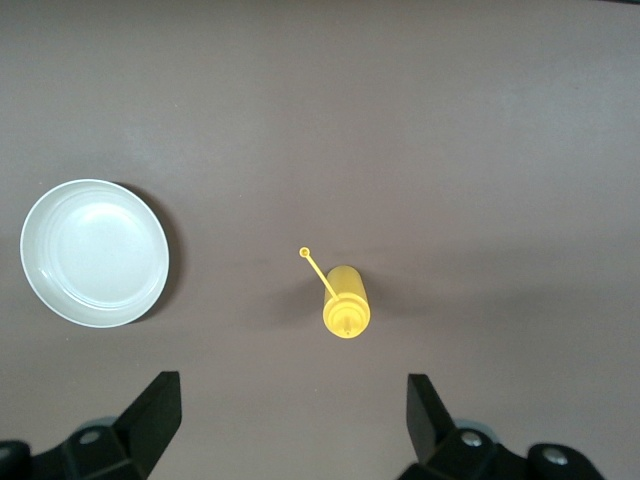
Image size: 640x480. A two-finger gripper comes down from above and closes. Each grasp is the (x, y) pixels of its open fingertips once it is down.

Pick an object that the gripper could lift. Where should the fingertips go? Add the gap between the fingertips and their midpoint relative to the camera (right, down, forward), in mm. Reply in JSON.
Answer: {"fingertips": [[318, 310], [370, 294]], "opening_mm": 57, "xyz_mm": [23, 64, 406]}

